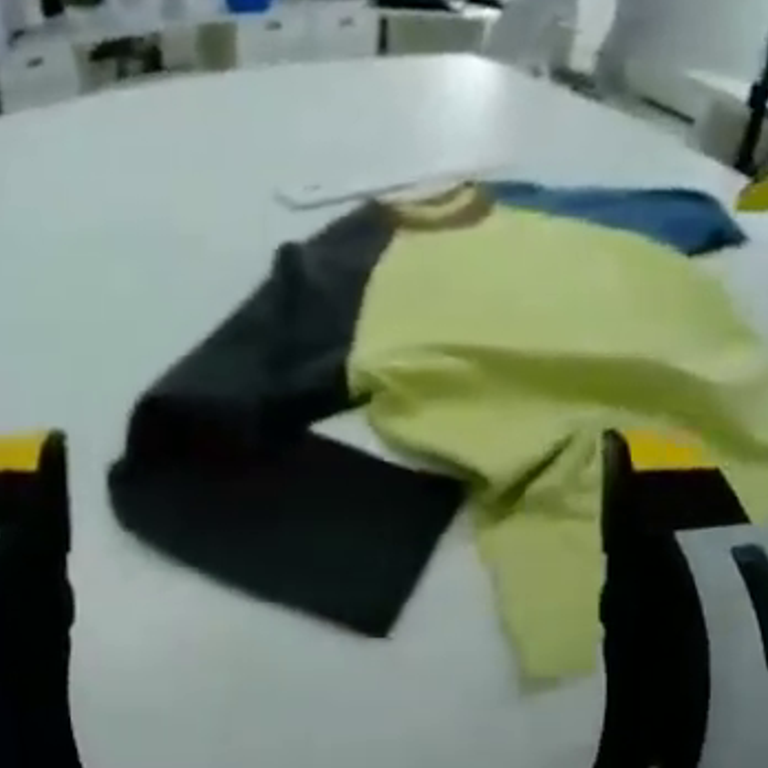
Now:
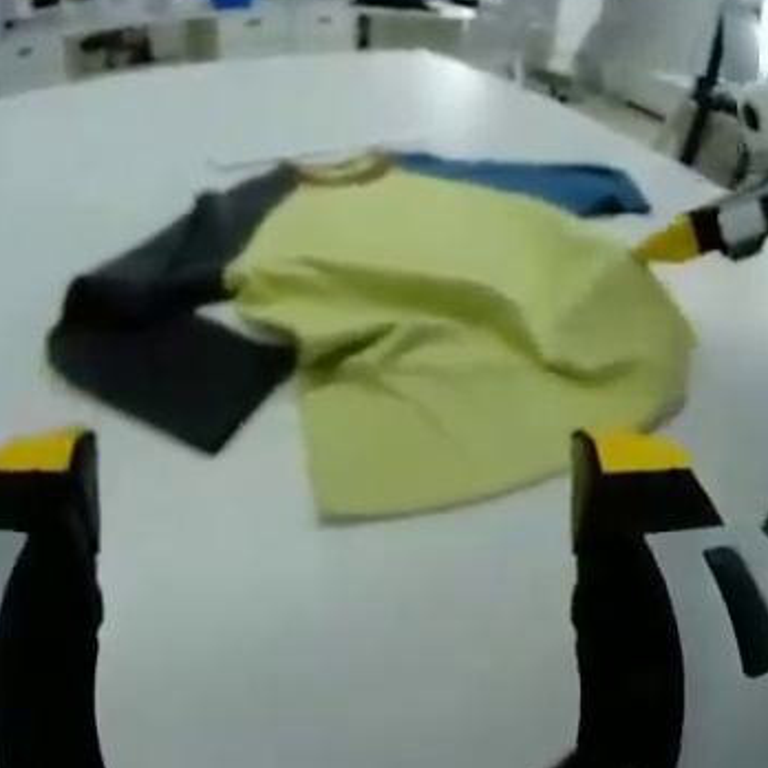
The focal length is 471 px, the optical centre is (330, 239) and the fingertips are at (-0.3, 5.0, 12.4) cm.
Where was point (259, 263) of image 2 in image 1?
[386, 355]
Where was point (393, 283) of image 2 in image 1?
[550, 369]
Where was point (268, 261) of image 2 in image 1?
[396, 351]
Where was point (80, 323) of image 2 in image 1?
[161, 461]
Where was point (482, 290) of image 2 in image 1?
[649, 367]
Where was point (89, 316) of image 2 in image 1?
[173, 452]
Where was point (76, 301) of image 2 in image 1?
[151, 431]
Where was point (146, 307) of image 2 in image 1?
[257, 434]
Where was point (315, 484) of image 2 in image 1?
[513, 645]
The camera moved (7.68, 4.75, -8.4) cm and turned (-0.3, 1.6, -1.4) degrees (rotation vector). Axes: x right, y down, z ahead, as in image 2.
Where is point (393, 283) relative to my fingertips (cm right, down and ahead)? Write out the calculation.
Same point in image 1: (550, 369)
Lens distortion: too large to triangulate
Depth ≈ 33.2 cm
Right of the camera = (x - centre x) · depth / focal length = (393 - 330) · 33.2 / 471 = 4.4 cm
Down from the camera = (y - centre y) · depth / focal length = (283 - 239) · 33.2 / 471 = 3.1 cm
Offset = (right, down, depth) - fingertips = (4.4, 3.1, 33.2) - (-0.3, 5.0, 12.4) = (4.7, -1.9, 20.8) cm
Would the fingertips close on that exact spot? no
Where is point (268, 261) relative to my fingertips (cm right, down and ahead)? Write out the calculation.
Same point in image 1: (396, 351)
Lens distortion: small
With the camera's turn undone = (396, 351) rotated by (0.3, -1.6, 1.4) degrees = (380, 349)
Disparity in x = 380 - 268 = 112 px
Pixels from centre = 380 - 330 = 50 px
Depth = (focal length · move right - pixels from centre · move ahead) / disparity = (471 · 7.68 - 50 · (-8.4)) / 112 = (3617.28 - (-420)) / 112 = 4037.28 / 112 = 36.0 cm
Right of the camera = (x - centre x) · depth / focal length = (268 - 330) · 36.0 / 471 = -4.7 cm
Down from the camera = (y - centre y) · depth / focal length = (261 - 239) · 36.0 / 471 = 1.7 cm
Offset = (right, down, depth) - fingertips = (-4.7, 1.7, 36.0) - (-0.3, 5.0, 12.4) = (-4.4, -3.3, 23.6) cm
Would the fingertips close on that exact spot? no
